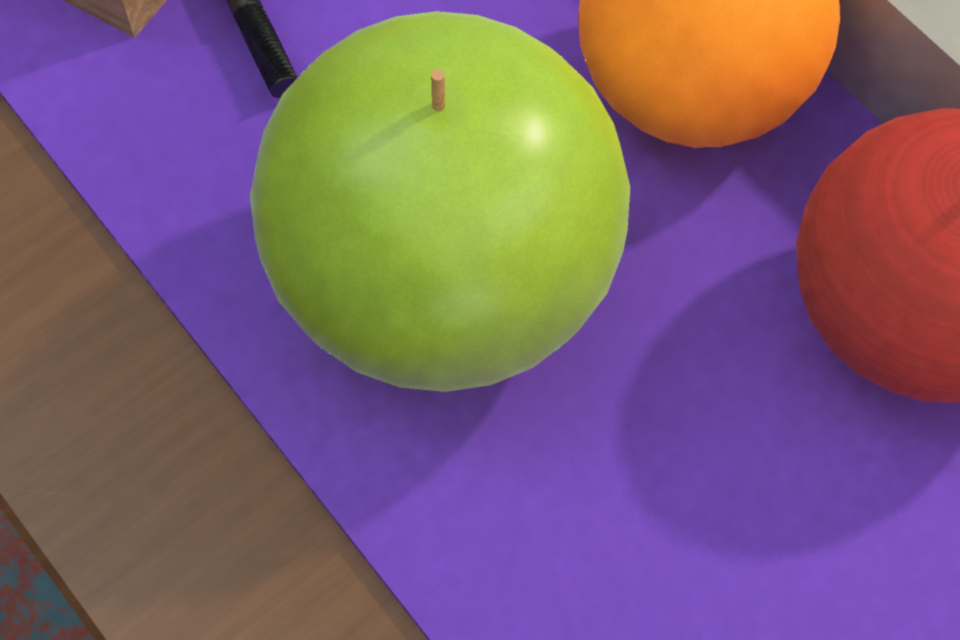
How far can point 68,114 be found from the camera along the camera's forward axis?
1.219 feet

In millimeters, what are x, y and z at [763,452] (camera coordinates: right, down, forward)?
(63, 29, 335)

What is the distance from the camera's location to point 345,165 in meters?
0.286

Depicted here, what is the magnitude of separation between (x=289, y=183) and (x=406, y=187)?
26 mm

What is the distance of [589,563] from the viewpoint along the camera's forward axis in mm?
324

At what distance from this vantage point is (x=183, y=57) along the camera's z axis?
14.94 inches

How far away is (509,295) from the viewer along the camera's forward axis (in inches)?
11.39

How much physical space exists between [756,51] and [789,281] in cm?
5.7

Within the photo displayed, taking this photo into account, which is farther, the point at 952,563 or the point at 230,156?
the point at 230,156

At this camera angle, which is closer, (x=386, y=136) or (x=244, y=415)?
(x=386, y=136)

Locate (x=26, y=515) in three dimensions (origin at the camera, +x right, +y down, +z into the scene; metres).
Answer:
(-0.099, 0.043, 0.330)

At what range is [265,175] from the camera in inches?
11.88

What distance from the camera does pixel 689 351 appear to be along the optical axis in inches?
13.62

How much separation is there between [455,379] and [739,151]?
107 millimetres

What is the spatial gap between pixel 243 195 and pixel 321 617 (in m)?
0.104

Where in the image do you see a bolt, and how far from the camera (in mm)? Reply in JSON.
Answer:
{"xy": [263, 45], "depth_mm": 369}

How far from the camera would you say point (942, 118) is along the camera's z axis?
312 mm

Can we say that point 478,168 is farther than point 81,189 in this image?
No
